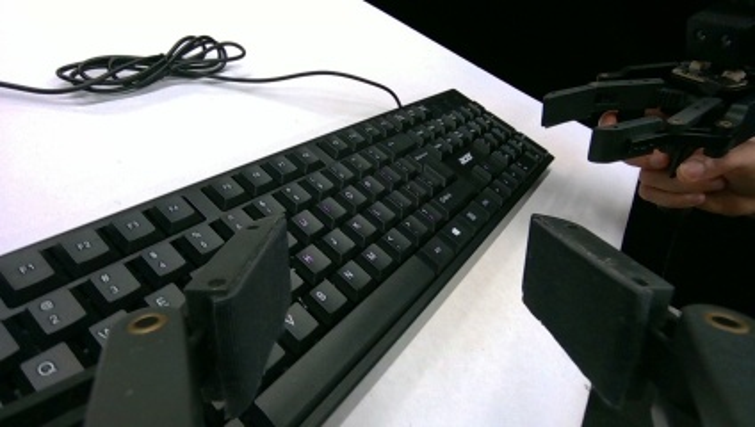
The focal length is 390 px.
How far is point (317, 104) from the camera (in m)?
0.34
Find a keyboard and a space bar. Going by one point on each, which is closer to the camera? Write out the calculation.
Keyboard: pixel (392, 191), depth ≈ 25.1 cm
Space bar: pixel (284, 404), depth ≈ 13.9 cm
Compare the depths: 13.9 < 25.1
Closer to the camera: space bar
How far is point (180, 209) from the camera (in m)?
0.18
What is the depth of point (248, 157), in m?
0.26
